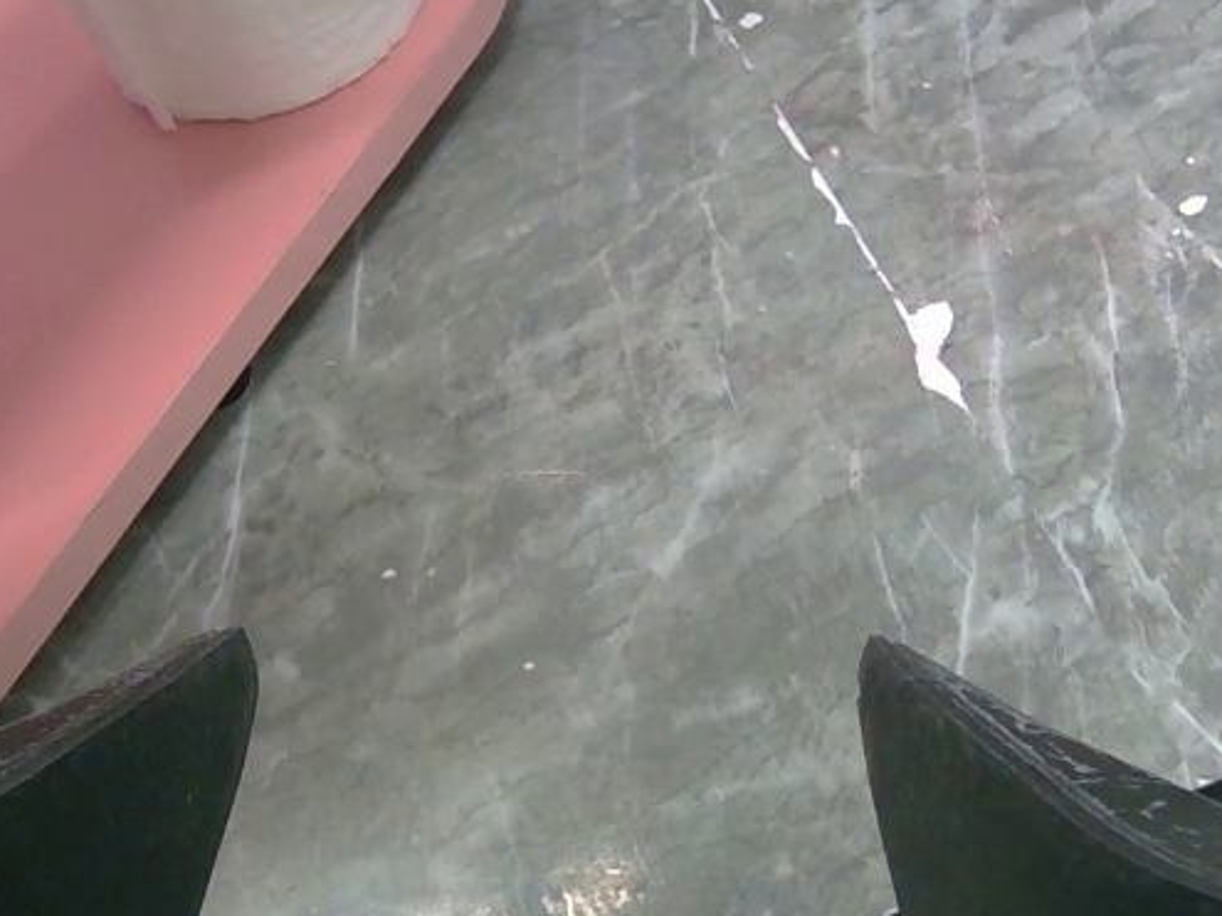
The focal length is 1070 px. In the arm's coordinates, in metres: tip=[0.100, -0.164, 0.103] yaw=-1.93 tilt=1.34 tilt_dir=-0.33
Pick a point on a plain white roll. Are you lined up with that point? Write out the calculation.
Plain white roll: pixel (238, 23)
Where the gripper would land if lowered straight down: (605, 806)
Gap right in the image ~ -0.093 m
Gap up in the image ~ 0.189 m
Image right, in the arm's axes = (cos(yaw), sin(yaw)) = (cos(-1.93), sin(-1.93)) = (-0.352, -0.936)
Image up, in the arm's axes = (-sin(yaw), cos(yaw)) = (0.936, -0.352)
Move = gap right * image right + gap up * image up = -0.093 * (-0.352, -0.936) + 0.189 * (0.936, -0.352) = (0.210, 0.021) m
Target = tip + move = (0.100, -0.164) + (0.210, 0.021) = (0.310, -0.143) m
Length of the move = sqrt(0.210**2 + 0.021**2) = 0.211 m
Lined up (within 0.02 m)? 0.211 >= 0.02, so no
